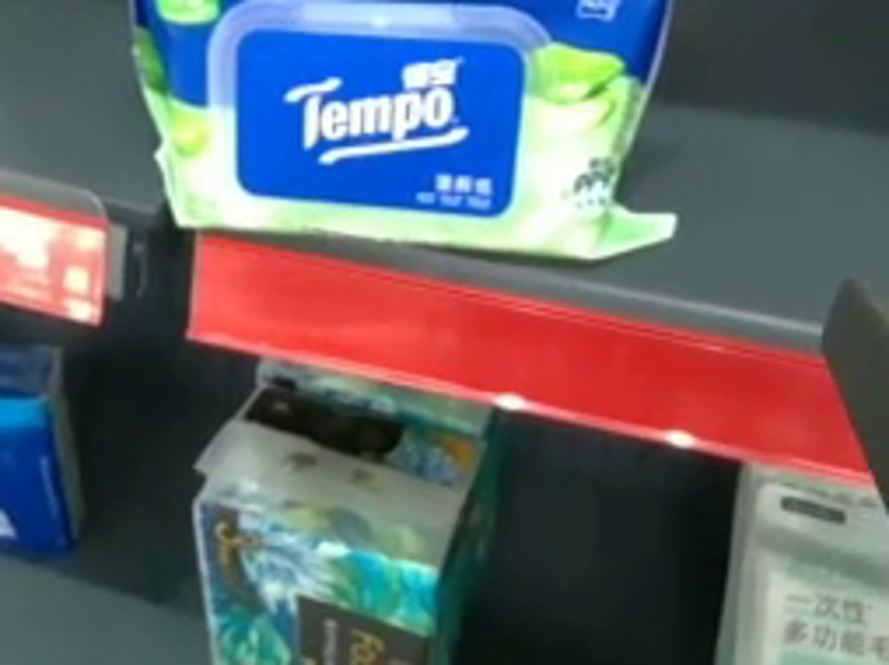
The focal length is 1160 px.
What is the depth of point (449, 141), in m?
0.379
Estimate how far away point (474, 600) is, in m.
0.766
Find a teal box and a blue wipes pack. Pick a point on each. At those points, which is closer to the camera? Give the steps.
Teal box: pixel (348, 554), depth ≈ 57.2 cm
Blue wipes pack: pixel (397, 68), depth ≈ 37.5 cm
Depths: 37.5 < 57.2
Closer: blue wipes pack
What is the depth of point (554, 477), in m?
0.839
